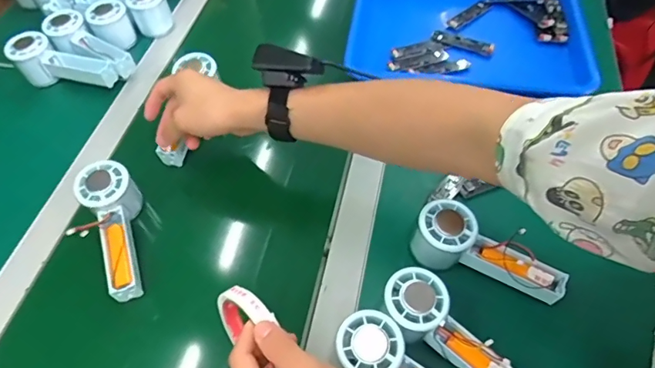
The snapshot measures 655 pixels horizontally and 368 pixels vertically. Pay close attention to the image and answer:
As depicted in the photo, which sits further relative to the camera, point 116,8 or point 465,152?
point 116,8

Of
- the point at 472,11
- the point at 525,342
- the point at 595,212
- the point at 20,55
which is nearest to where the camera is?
the point at 595,212

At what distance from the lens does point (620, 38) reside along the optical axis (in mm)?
1142

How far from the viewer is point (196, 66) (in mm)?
608

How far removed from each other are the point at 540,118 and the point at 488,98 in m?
0.058

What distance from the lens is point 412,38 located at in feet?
2.829

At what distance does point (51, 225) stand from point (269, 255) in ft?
0.950

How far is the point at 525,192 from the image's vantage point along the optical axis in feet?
1.157

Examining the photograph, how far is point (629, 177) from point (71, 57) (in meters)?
0.698

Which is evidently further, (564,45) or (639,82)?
(639,82)

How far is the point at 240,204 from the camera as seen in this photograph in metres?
0.664

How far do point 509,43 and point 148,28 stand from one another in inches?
21.59

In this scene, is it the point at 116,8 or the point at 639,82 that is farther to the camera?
the point at 639,82

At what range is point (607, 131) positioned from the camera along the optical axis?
302 millimetres

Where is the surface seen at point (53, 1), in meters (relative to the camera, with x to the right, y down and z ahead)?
(-0.432, -0.289, 0.737)

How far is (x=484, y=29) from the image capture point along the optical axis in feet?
2.284

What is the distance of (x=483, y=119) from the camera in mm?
396

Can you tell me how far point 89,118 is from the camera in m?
0.654

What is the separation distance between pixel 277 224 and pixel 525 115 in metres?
0.407

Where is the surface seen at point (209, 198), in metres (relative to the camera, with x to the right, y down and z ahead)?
(-0.166, 0.020, 0.659)

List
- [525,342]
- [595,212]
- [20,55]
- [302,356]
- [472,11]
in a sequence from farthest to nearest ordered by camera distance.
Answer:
[472,11] > [20,55] > [525,342] > [302,356] > [595,212]

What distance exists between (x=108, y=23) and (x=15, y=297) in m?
0.406

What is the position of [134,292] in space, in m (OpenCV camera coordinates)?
(-0.200, 0.113, 0.485)
